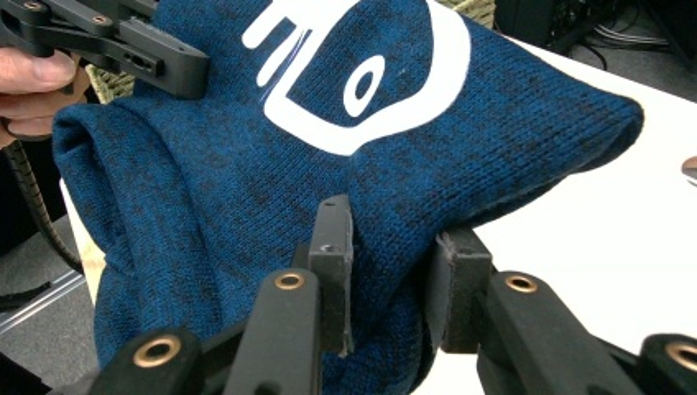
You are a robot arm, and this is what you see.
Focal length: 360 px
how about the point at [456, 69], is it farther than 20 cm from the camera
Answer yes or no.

No

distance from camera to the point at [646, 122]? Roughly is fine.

37 cm

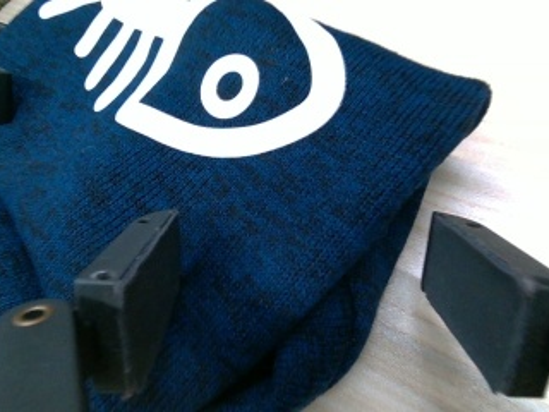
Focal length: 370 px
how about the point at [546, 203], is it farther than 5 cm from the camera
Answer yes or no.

Yes

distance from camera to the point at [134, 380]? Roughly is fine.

6 cm

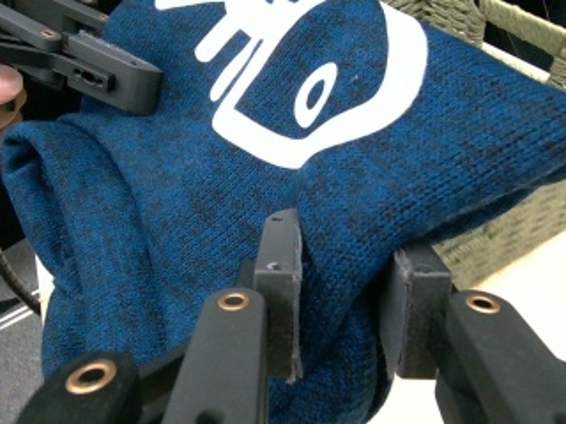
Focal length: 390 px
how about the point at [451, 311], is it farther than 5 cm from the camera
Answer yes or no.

Yes

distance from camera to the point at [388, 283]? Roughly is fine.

8 cm

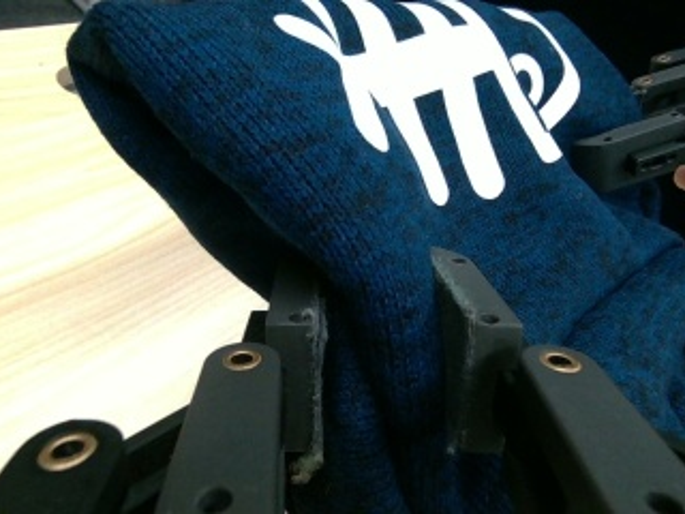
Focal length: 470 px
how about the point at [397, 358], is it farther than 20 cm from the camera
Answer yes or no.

No

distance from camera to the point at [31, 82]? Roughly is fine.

36 cm

